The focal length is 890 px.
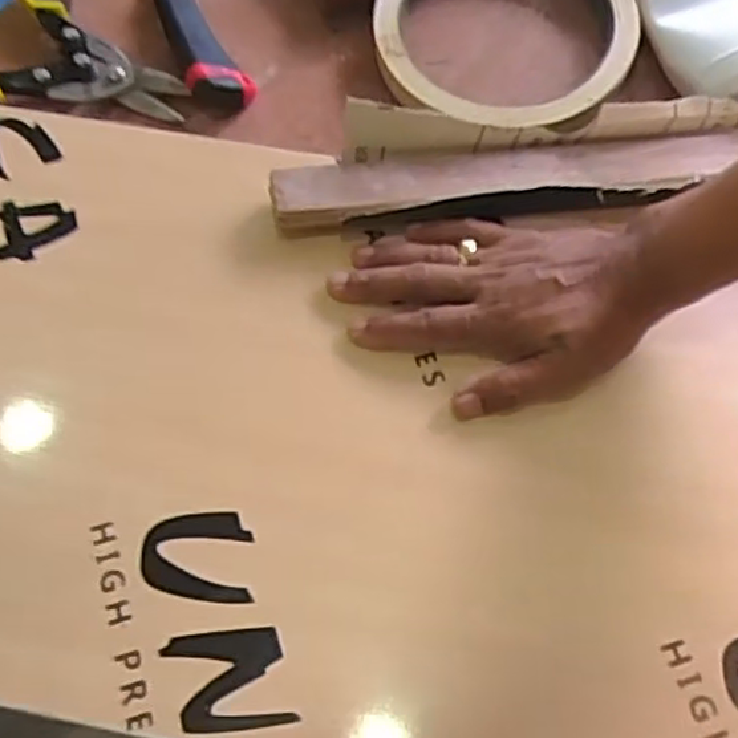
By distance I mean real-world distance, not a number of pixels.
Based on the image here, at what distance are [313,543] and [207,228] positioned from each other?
0.726 feet

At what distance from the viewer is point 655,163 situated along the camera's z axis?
1.833 feet

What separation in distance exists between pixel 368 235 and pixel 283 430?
0.456 ft

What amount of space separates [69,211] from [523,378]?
31.1 centimetres

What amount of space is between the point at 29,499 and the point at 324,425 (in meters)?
0.164

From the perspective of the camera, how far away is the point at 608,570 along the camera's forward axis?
1.481 ft

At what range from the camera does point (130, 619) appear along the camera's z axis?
1.465 ft

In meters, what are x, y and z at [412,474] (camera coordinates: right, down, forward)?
(0.023, 0.057, 0.483)

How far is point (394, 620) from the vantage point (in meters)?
0.445

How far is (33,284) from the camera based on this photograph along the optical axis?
1.782 feet

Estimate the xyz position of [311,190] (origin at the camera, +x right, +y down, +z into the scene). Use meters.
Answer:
(-0.036, -0.110, 0.542)

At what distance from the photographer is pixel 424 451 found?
49.0cm

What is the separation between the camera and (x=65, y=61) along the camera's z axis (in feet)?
2.124

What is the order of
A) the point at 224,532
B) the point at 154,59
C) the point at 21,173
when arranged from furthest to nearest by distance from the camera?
the point at 154,59
the point at 21,173
the point at 224,532

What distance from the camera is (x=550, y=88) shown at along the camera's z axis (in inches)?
25.04

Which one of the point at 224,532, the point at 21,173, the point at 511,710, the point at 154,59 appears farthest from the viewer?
the point at 154,59

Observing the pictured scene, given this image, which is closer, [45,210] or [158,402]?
[158,402]

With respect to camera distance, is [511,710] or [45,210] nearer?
[511,710]

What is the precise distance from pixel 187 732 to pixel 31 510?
0.474ft

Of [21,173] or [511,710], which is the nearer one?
[511,710]

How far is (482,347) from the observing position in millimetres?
507

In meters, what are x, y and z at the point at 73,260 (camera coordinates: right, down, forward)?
(-0.185, -0.068, 0.552)

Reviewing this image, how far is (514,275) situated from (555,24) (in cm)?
26.7
